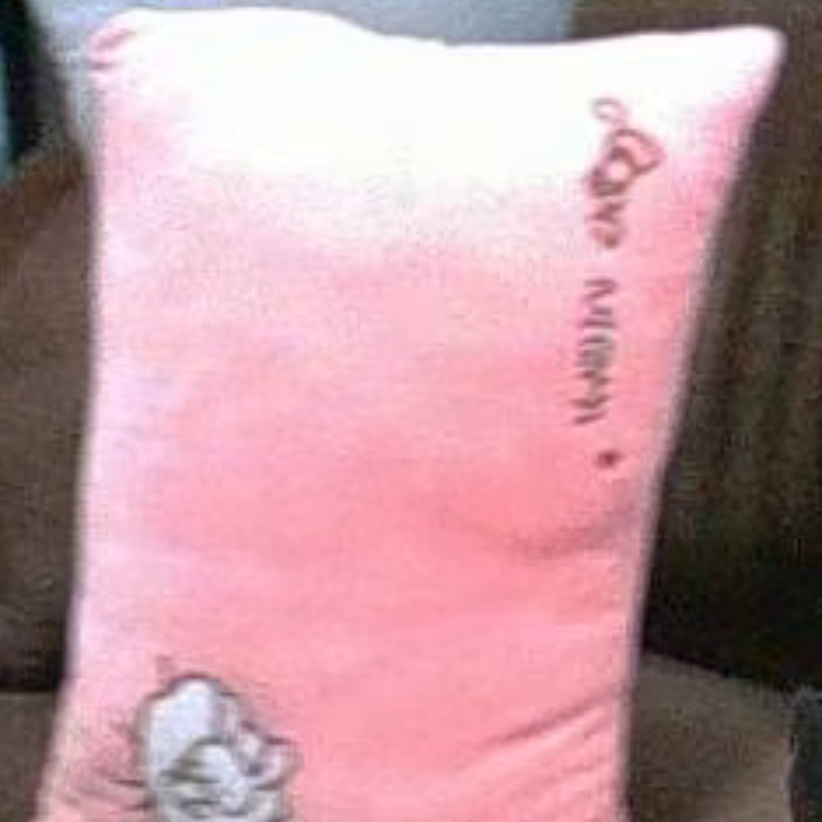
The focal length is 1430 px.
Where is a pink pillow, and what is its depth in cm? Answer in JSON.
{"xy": [404, 264], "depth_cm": 56.3}
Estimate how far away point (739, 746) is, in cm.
76.2
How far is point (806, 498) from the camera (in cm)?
77.0
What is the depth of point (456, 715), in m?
0.59
